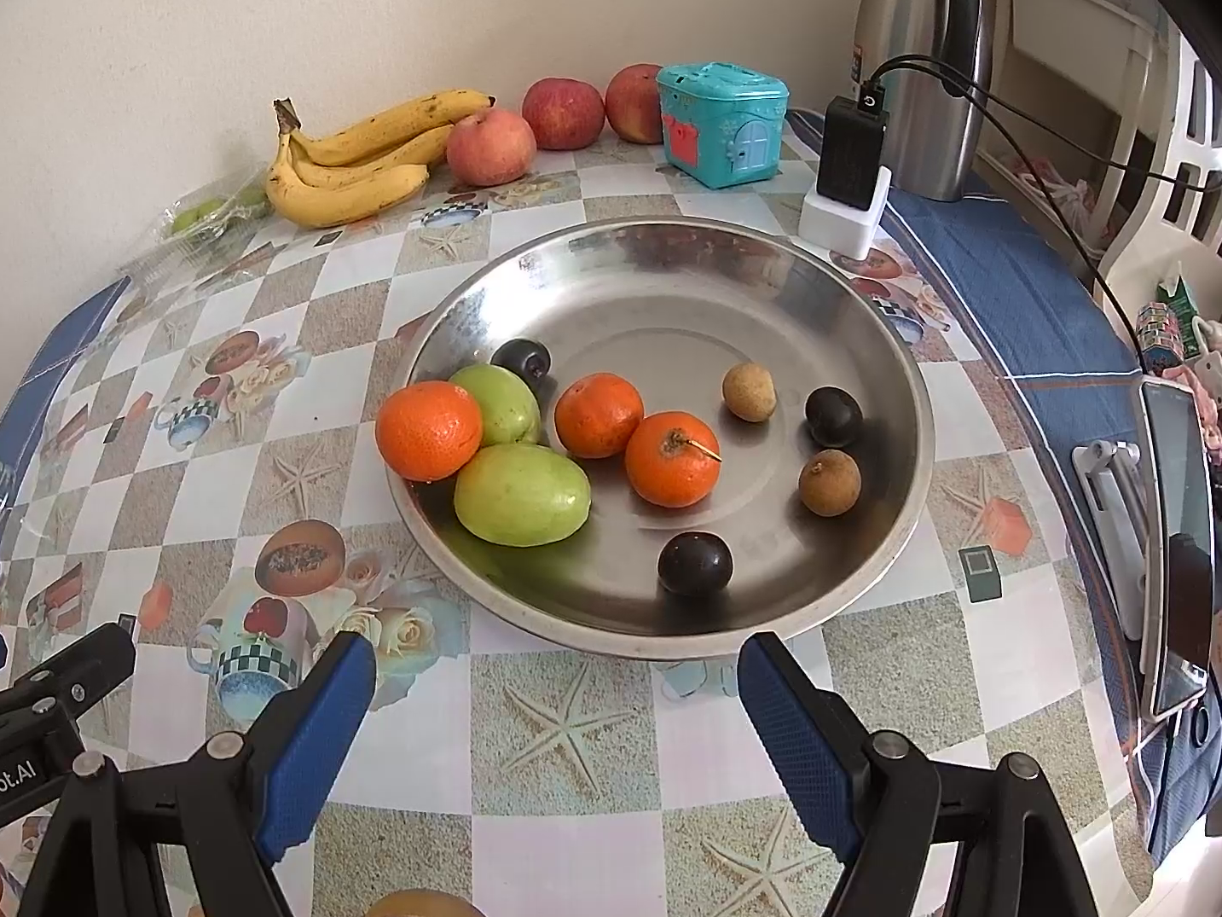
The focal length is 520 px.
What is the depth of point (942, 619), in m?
0.162
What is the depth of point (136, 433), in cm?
30.7
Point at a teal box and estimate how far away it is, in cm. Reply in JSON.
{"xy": [723, 113], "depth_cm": 26.8}
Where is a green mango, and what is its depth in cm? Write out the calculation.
Location: (519, 494)
Endpoints: (454, 494), (590, 494)
Apparent size = 590 - 454 = 136 px
Real size ≈ 5.0 cm
Depth = focal length · real size / apparent size = 520 · 5.0 / 136 = 19.1 cm
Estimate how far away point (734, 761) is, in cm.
15.7
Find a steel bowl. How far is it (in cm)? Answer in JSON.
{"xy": [657, 302], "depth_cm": 26.9}
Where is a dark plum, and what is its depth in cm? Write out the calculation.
Location: (694, 564)
Endpoints: (657, 564), (732, 564)
Apparent size = 732 - 657 = 75 px
Real size ≈ 2.7 cm
Depth = focal length · real size / apparent size = 520 · 2.7 / 75 = 18.7 cm
